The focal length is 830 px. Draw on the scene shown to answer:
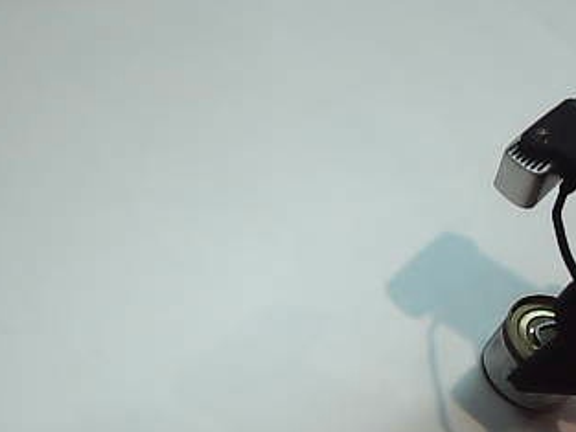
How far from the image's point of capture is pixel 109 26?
1.978 ft

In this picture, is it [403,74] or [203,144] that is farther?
[403,74]

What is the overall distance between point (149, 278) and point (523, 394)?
0.697 feet

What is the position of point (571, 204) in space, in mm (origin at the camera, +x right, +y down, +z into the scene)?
(196, -7, 591)

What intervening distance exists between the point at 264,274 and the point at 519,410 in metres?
0.16

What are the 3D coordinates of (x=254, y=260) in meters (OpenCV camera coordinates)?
(-0.019, 0.026, 0.488)

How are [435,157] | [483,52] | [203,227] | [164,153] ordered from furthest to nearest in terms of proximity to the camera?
[483,52], [435,157], [164,153], [203,227]

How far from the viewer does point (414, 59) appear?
66.6 centimetres

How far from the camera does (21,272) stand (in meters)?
0.44

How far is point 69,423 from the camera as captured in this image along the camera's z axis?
389 mm

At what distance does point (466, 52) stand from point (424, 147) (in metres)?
0.13

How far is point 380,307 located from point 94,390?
0.17m

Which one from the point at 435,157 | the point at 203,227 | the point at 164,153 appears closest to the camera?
the point at 203,227

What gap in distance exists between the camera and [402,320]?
18.99 inches

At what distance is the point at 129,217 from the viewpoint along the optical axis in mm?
487

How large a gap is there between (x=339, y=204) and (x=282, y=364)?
133mm

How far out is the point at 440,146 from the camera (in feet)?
1.97

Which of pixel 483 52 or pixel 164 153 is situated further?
pixel 483 52

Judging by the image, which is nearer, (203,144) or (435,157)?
(203,144)

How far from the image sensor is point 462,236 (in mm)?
544

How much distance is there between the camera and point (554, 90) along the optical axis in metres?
0.68

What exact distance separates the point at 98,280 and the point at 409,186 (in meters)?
0.22

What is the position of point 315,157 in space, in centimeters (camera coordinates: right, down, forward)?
(1.8, -3.9, 56.2)
